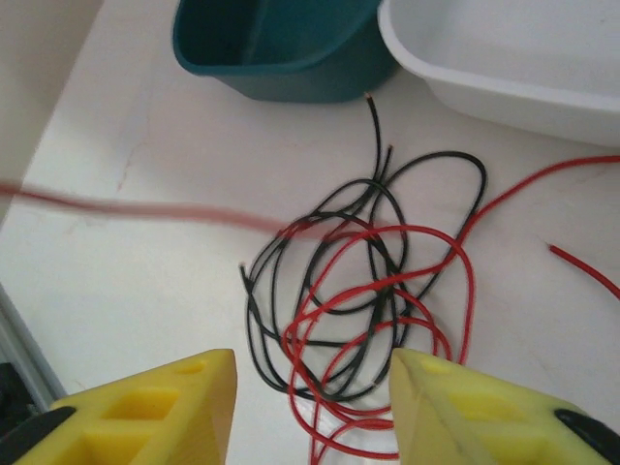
what depth is the surface at [455, 276] at
I need it in m.
0.205

Work out how far the surface at [444, 415] is from the camera's viewpoint. I need it in m.
0.062

i need the depth for the surface at [45, 49]
I need it in m.
0.494

Estimate depth: the surface at [93, 139]. I need it in m.
0.416

Do you think the surface at [198, 233] or the surface at [142, 106] is closer to the camera?
surface at [198, 233]

